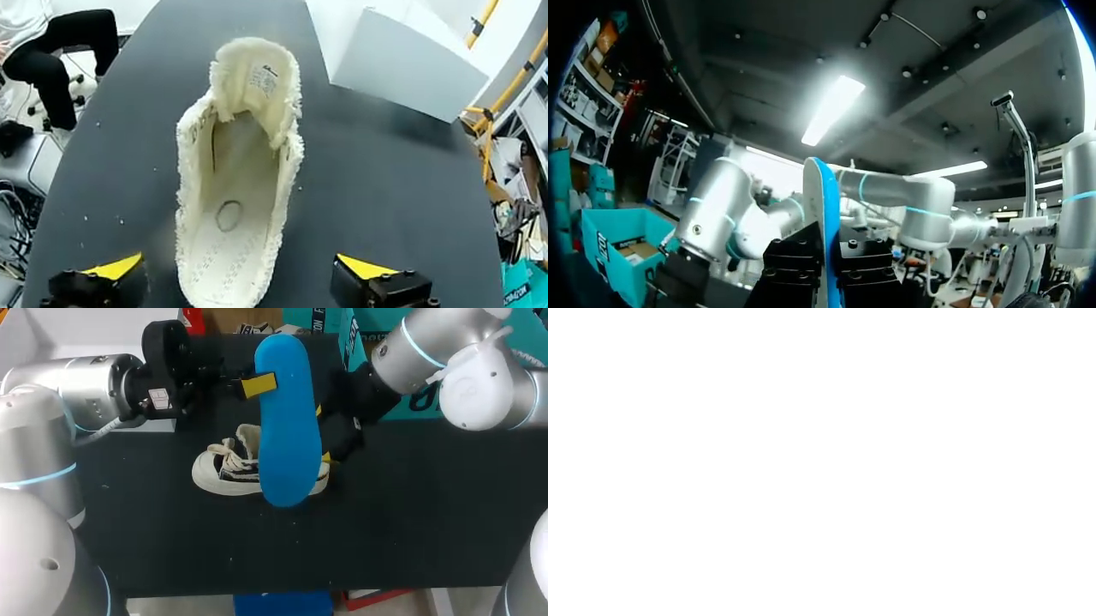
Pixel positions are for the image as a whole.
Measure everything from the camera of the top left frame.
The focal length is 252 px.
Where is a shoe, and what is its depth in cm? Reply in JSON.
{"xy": [234, 186], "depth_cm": 23.1}
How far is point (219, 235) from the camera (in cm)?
20.4
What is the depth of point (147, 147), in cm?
26.5
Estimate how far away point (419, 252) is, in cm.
23.4
